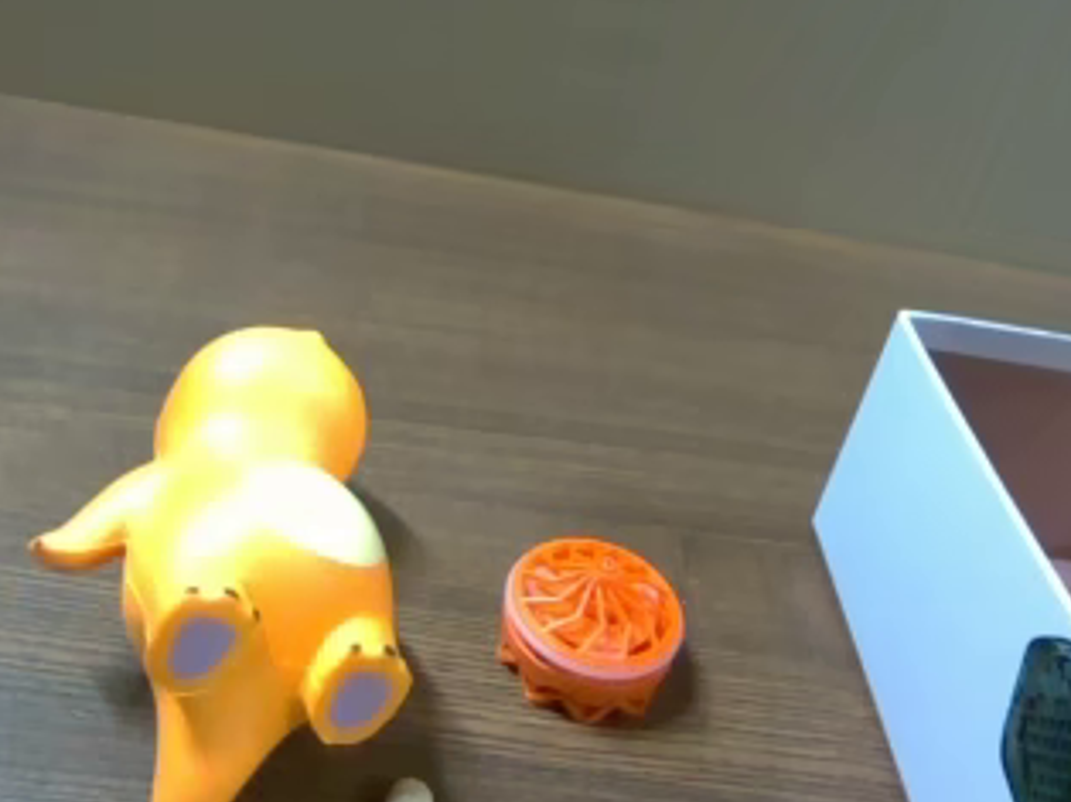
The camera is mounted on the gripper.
Question: With columns numbered from the right edge, is the column shift that would bring the toy to the centre negative or positive?
(A) positive
(B) negative
Answer: (B)

Question: To shove the toy toward the middle of the image, which side of it do you press on, left or right?
(A) left
(B) right
Answer: (A)

